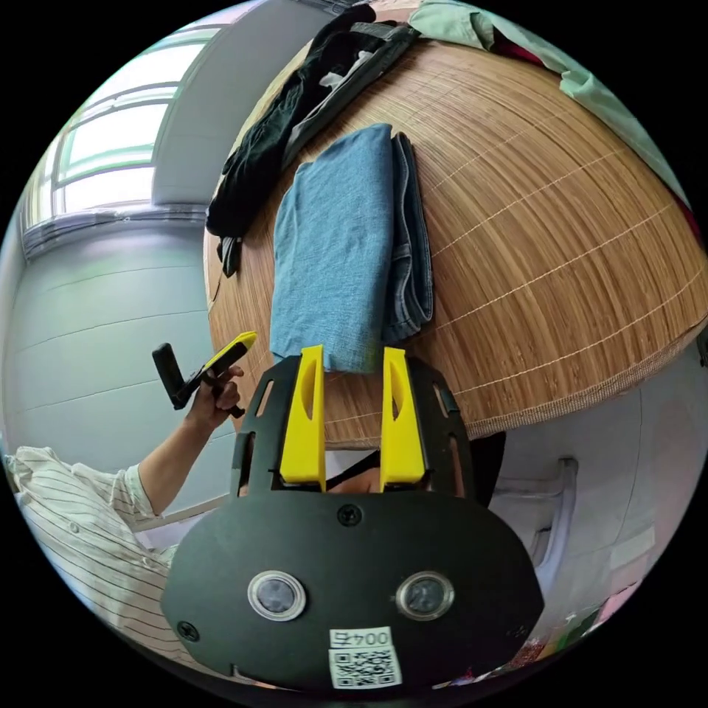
The spot at (411, 233) or the spot at (501, 279): which one is nearer the camera? Tell me briefly. Answer: The spot at (501, 279) is the nearer one.
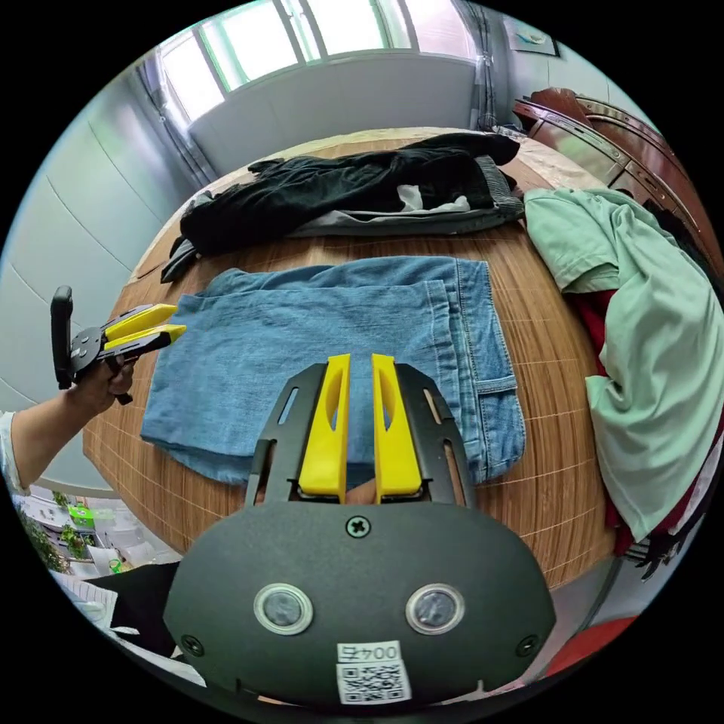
The spot at (381, 303) or the spot at (498, 331): which one is nearer the camera? Tell me briefly. Answer: The spot at (498, 331) is the nearer one.
